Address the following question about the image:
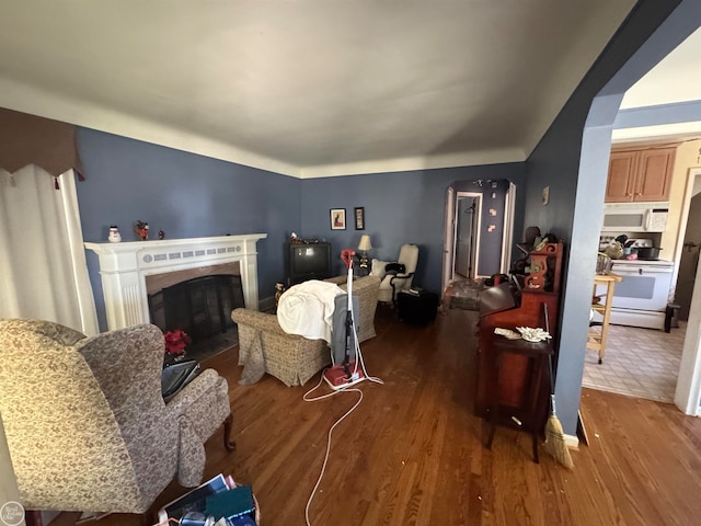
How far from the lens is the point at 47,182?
2.17m

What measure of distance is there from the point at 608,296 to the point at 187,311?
4348 mm

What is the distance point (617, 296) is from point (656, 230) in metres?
0.93

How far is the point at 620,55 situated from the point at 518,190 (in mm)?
2980

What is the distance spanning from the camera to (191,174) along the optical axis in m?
3.27

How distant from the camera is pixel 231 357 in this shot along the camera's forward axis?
3021mm

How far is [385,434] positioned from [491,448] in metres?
0.68

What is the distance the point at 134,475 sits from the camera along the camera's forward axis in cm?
109

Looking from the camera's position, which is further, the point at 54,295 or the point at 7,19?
the point at 54,295

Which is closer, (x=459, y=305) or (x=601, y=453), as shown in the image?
(x=601, y=453)

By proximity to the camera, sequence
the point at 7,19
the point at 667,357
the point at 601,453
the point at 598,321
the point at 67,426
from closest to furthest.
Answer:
the point at 67,426, the point at 7,19, the point at 601,453, the point at 667,357, the point at 598,321

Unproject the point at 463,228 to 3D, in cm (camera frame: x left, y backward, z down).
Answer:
(-303, -744, -92)

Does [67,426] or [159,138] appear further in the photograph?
[159,138]

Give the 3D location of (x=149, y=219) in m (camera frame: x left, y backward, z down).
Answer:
(2.07, -2.87, -0.45)

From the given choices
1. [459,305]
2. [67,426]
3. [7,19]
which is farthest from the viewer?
[459,305]

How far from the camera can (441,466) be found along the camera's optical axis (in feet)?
5.44

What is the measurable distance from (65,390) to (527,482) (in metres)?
2.19

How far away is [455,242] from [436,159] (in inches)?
102

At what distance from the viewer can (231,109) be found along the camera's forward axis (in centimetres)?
248

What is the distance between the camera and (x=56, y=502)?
1111mm

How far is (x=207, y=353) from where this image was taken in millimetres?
3119

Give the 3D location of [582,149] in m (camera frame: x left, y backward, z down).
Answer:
(-1.31, -1.57, -0.64)

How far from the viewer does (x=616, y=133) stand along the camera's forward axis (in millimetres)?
2221
